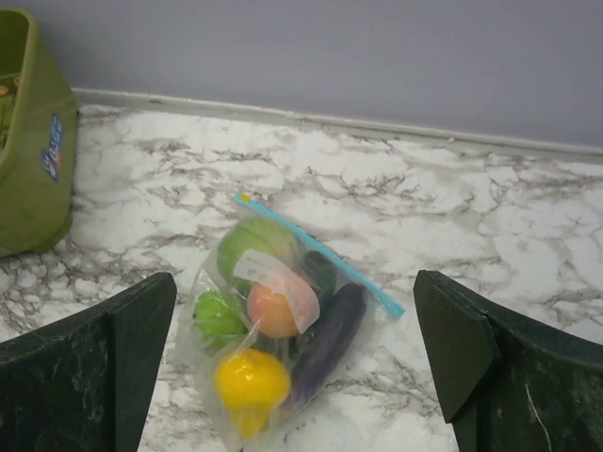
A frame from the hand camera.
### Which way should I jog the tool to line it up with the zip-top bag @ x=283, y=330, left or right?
left

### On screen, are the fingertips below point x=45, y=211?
yes

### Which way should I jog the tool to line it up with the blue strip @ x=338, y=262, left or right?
right

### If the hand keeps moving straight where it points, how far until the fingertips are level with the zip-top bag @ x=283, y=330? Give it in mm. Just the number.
108

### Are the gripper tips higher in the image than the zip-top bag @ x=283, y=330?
yes

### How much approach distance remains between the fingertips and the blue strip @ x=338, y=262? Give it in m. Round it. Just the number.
0.22

